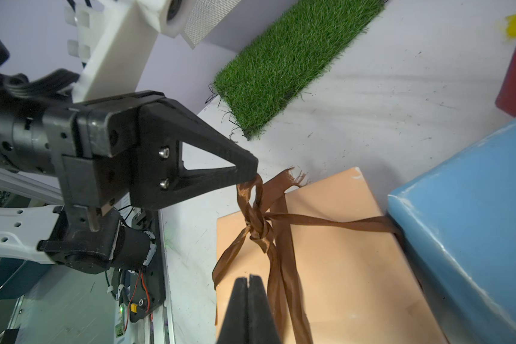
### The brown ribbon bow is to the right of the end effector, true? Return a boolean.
True

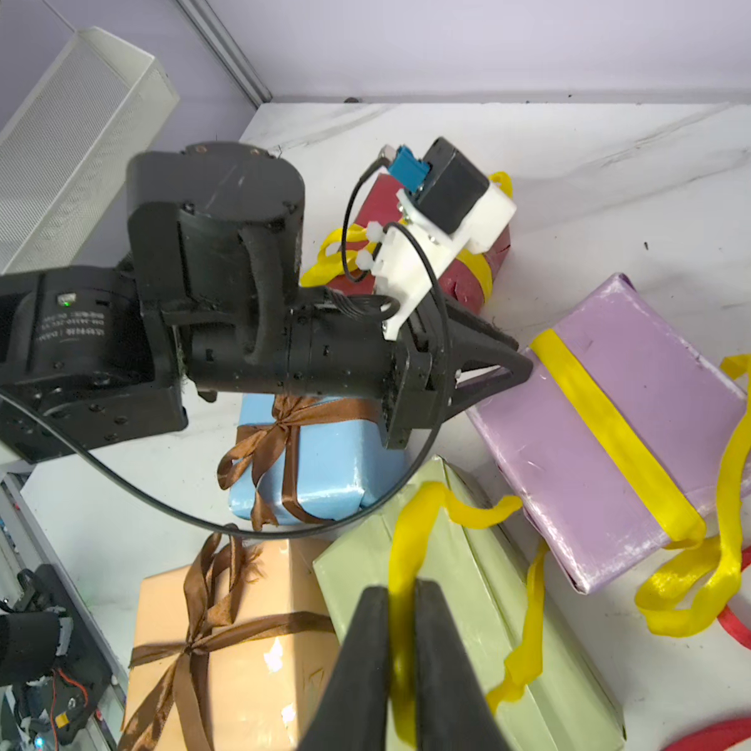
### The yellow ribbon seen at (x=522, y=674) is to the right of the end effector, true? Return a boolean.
True

